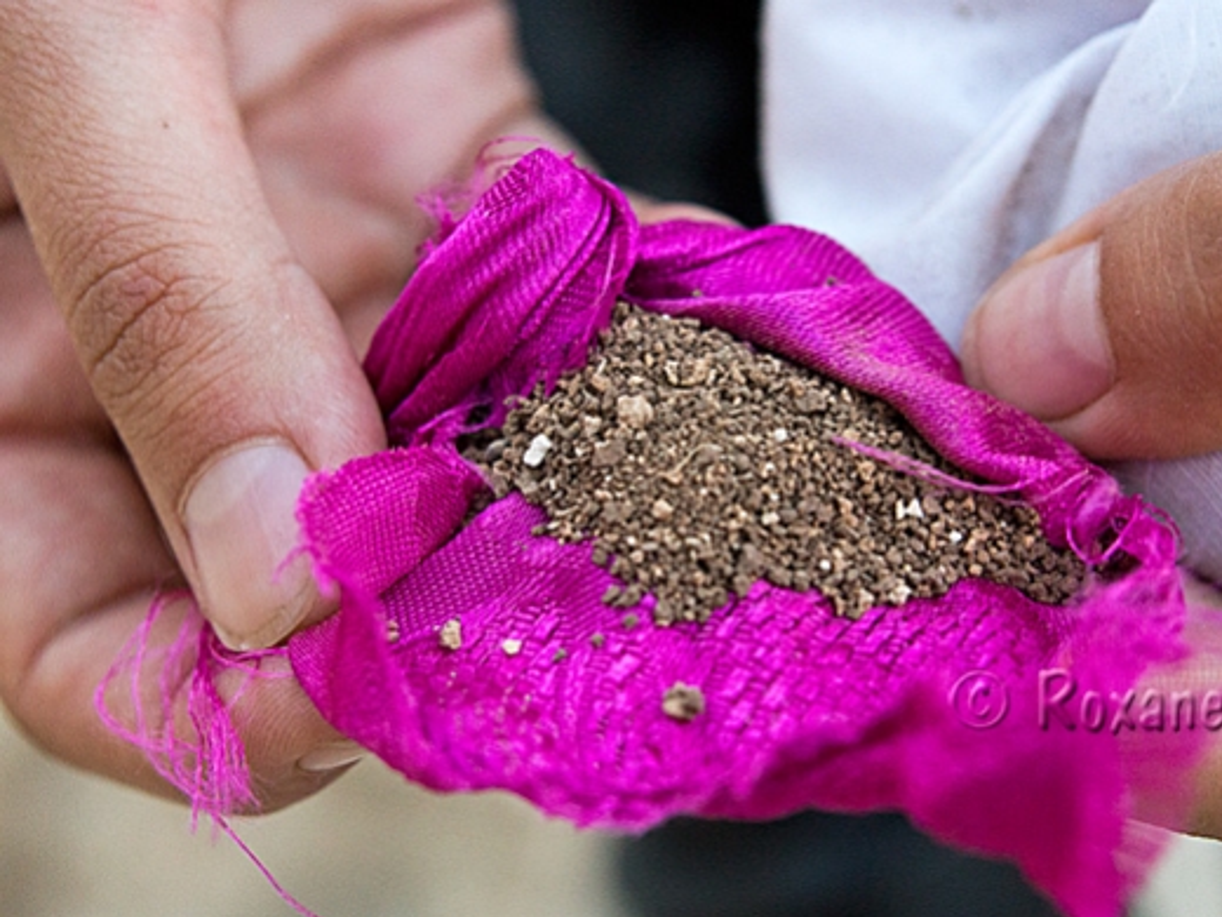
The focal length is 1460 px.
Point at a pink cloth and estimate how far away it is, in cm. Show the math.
Pixel: (753, 652)
Endpoints: (393, 433), (1183, 765)
Span in the image = √((1183 - 393)² + (765 - 433)²) = 857 px
Actual span ≈ 7.2 cm
Distance = focal length × actual span / span in the image = 1460 × 7.2 / 857 = 12.3 cm
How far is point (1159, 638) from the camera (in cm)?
12.3
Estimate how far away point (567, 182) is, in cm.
13.6
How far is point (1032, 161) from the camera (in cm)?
16.4
